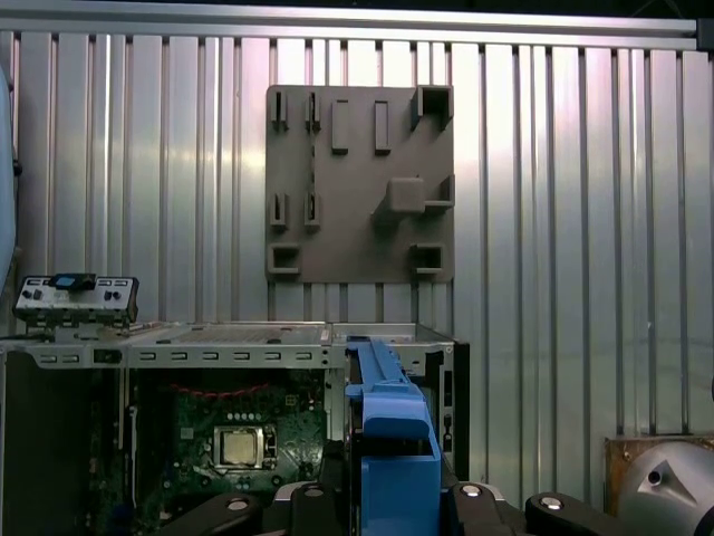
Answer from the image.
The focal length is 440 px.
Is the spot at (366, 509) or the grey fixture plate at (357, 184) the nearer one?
spot at (366, 509)
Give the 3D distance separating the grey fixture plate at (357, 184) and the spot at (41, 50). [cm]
37.4
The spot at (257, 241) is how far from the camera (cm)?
48.5
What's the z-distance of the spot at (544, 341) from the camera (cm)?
50.1
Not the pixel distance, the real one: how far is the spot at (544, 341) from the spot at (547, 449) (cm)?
12.3
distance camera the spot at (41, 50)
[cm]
47.7
